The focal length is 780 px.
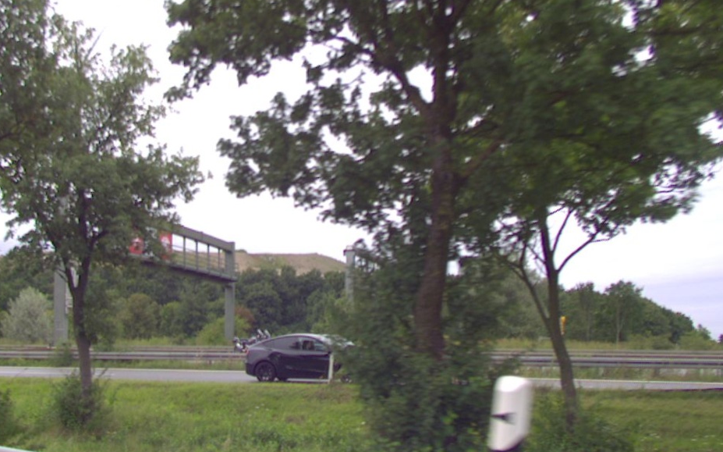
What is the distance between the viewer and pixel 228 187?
23.0ft

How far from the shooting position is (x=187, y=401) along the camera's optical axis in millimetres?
21572

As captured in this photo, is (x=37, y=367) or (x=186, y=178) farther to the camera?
(x=37, y=367)

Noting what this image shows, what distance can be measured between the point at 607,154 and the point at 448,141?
2515mm

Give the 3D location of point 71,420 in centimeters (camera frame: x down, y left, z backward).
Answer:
(436, 674, -1707)

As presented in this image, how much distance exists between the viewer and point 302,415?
20160 millimetres

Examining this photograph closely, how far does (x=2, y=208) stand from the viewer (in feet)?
56.4

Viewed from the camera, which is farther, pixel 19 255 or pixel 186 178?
pixel 186 178

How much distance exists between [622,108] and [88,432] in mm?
14395

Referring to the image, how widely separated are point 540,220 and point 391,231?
4.04ft

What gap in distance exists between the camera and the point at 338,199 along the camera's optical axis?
714 centimetres

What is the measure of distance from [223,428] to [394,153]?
45.2ft

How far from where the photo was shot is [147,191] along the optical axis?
18.8 m

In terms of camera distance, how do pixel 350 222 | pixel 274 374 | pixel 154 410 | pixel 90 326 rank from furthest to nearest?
pixel 274 374, pixel 154 410, pixel 90 326, pixel 350 222

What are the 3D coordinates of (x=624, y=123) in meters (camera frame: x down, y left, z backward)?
(-0.72, -1.92, -6.29)

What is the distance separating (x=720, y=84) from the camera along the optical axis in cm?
551

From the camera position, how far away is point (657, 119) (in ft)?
18.4

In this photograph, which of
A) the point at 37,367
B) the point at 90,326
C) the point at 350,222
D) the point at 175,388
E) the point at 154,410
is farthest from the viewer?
the point at 37,367

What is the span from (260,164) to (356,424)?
13.4 m

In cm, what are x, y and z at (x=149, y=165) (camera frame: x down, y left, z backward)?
(-145, 516, -1860)

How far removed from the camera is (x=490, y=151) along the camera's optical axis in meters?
6.77

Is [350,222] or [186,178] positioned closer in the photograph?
[350,222]

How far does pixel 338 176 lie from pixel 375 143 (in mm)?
828
